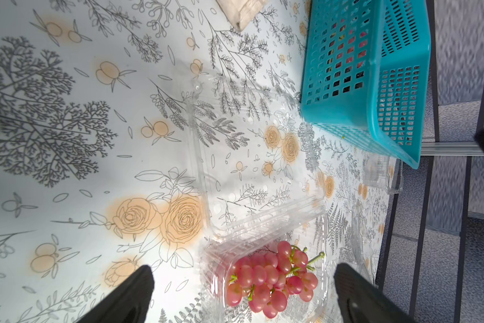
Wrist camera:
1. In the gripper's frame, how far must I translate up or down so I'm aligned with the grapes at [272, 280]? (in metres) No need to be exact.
You'd move 0.11 m down.
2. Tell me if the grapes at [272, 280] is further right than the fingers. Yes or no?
yes
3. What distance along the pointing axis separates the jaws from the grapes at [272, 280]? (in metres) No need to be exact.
The grapes at [272, 280]: 0.07 m.
